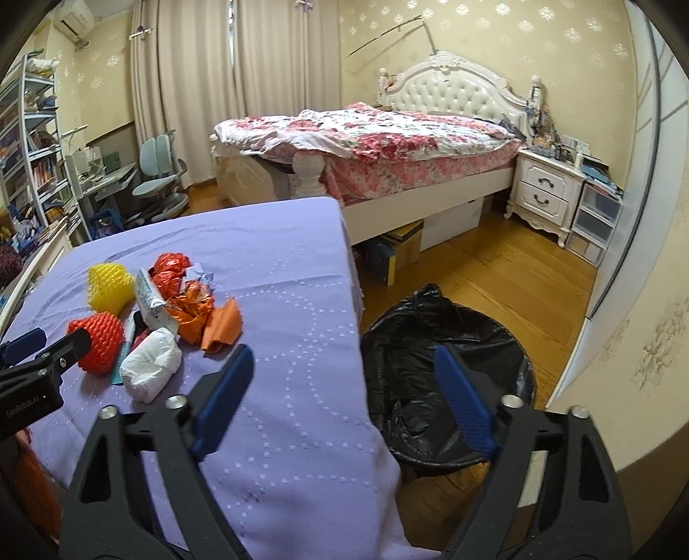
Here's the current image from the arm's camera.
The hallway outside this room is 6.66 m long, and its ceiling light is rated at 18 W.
1. Camera-to-white nightstand at pixel (547, 190) range in centimeters? A rough figure will do. Tell me briefly.
About 134 cm.
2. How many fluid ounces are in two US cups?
16 US fluid ounces
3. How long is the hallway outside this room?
The hallway is 6.66 m long.
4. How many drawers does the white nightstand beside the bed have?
The white nightstand has two drawers.
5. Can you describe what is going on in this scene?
This is a bedroom with a floral-covered bed, wooden flooring, long beige curtains and a cluttered shelf on the left. In the foreground, colourful crumpled items sit on a table with a purple cloth, and an open bin with a black liner stands next to it. Dark gripper parts with blue pads reach in from the bottom edge.
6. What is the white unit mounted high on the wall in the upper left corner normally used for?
It looks like an air conditioner, which is normally used to cool a room.
